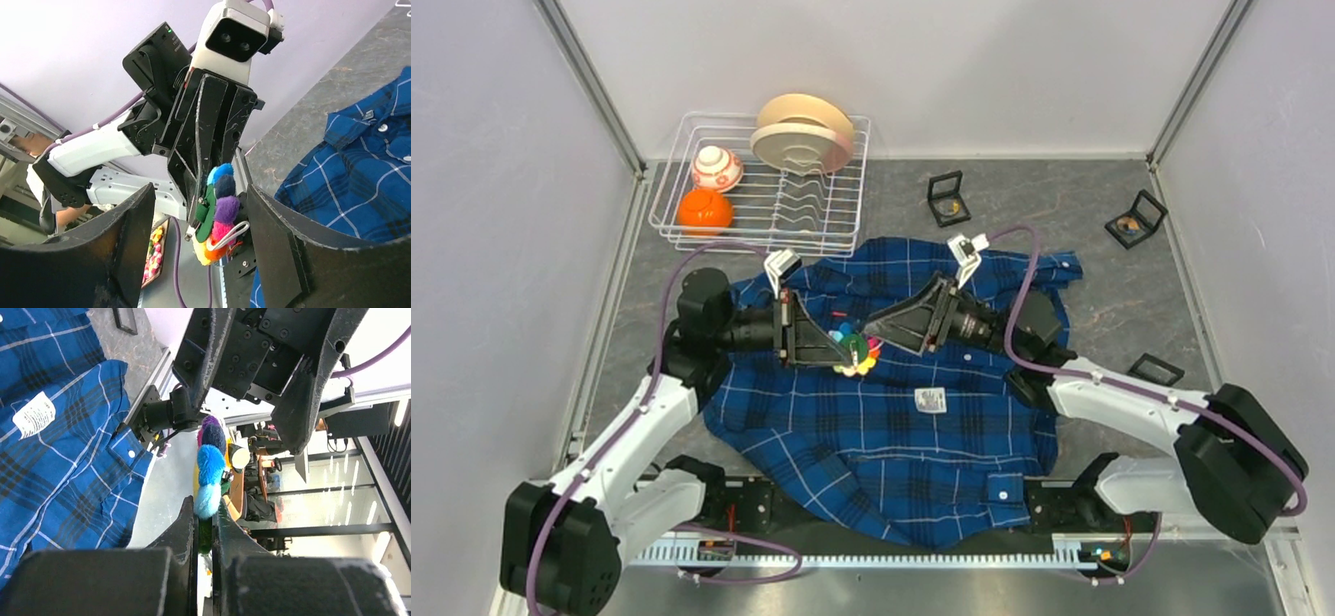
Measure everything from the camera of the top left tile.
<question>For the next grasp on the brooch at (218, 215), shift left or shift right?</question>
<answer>right</answer>
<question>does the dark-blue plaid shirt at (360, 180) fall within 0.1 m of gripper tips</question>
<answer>No</answer>
